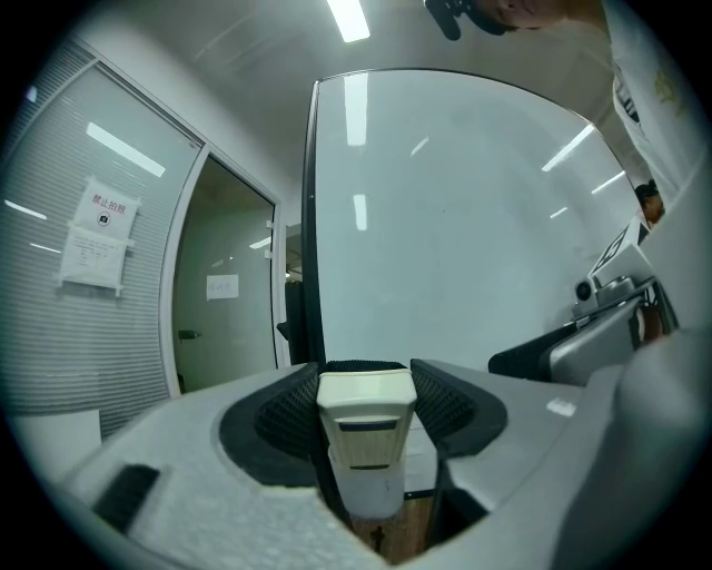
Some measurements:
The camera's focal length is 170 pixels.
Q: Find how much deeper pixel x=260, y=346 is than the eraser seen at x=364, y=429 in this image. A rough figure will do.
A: 51 inches
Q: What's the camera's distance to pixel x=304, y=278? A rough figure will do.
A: 7 inches
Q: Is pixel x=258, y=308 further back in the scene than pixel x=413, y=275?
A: yes
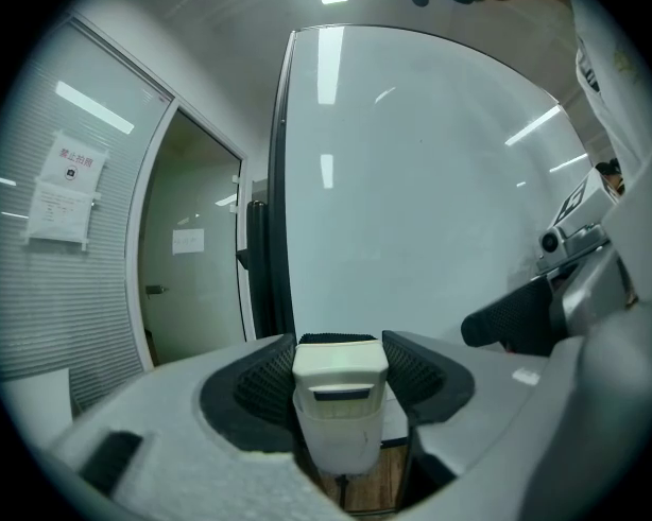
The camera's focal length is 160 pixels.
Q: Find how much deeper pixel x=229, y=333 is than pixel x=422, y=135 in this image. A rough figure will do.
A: 48 inches
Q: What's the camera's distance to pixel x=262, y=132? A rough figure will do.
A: 59 inches
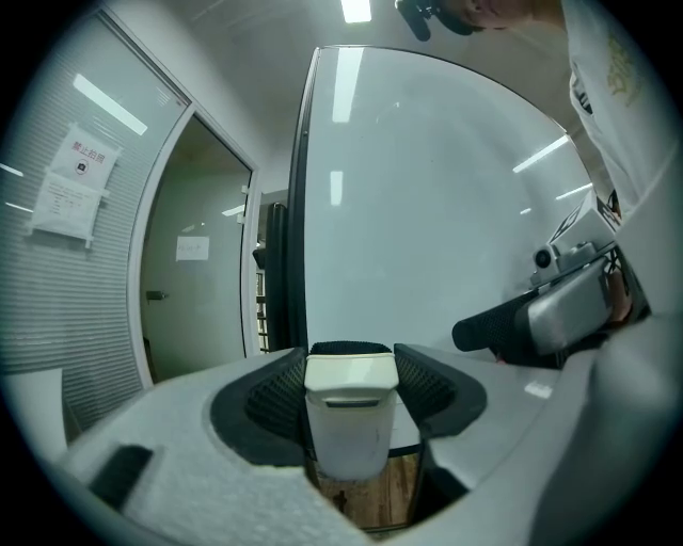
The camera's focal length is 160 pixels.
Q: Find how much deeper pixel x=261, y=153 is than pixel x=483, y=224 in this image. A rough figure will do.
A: 48 inches
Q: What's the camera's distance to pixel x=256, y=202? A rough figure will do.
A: 57 inches
